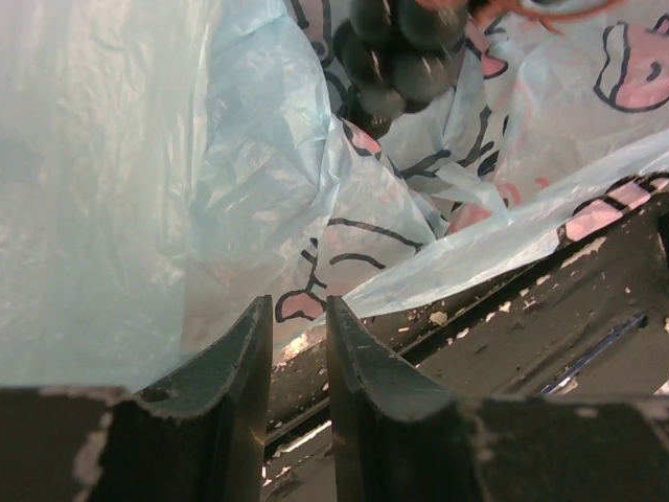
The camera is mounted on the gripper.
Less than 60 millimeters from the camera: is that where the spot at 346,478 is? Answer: no
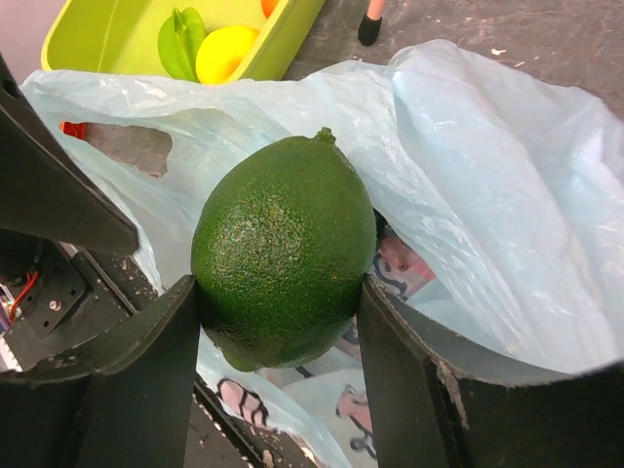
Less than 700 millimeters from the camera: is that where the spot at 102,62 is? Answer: yes
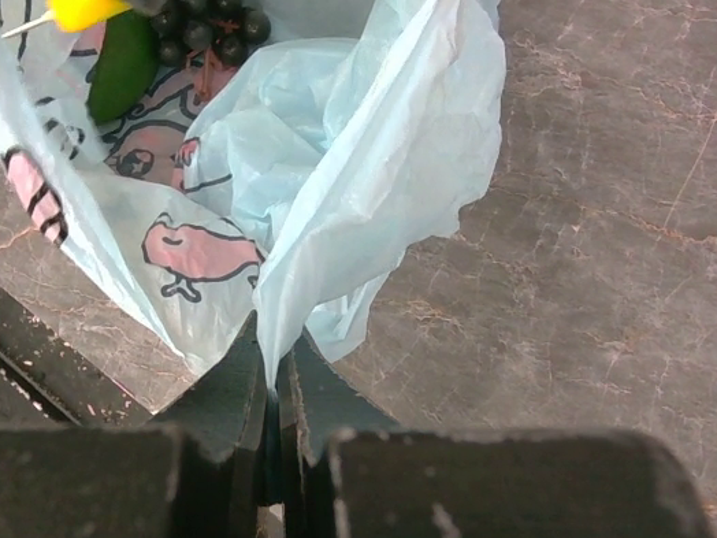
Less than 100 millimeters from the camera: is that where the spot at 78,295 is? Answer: no
